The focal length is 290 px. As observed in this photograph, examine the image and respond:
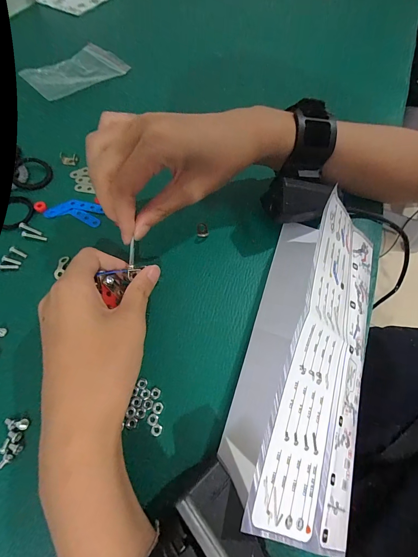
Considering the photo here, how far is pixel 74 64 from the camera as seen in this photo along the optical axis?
391 mm

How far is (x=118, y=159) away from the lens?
0.192m

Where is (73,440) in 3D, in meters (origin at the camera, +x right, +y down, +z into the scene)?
(-0.063, 0.075, 0.136)

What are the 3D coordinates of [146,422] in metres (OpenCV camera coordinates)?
(-0.042, 0.096, 0.196)

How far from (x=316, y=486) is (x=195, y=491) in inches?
2.66

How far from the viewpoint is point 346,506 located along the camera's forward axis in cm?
17.2

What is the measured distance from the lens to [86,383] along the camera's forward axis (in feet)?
0.499

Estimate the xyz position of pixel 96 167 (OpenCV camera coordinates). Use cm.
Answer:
(-7.5, -7.5, 19.6)

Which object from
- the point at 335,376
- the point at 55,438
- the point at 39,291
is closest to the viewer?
the point at 55,438

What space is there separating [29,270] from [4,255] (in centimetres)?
2.5

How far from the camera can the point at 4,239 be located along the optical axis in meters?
0.256

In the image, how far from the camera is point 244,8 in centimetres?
82.7

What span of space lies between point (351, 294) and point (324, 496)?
0.133 metres

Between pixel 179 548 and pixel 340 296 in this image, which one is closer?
pixel 179 548

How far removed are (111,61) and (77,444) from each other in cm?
45.2

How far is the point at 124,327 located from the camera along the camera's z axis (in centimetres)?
17.9

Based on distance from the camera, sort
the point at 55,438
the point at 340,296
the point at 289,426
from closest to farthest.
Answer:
the point at 55,438, the point at 289,426, the point at 340,296

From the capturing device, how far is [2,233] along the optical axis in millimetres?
259

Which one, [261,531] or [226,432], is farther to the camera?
[226,432]

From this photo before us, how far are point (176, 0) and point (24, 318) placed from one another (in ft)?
3.140

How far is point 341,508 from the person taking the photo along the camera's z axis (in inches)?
6.70

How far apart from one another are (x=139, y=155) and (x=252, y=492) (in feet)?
0.643

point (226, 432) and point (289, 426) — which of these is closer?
point (289, 426)
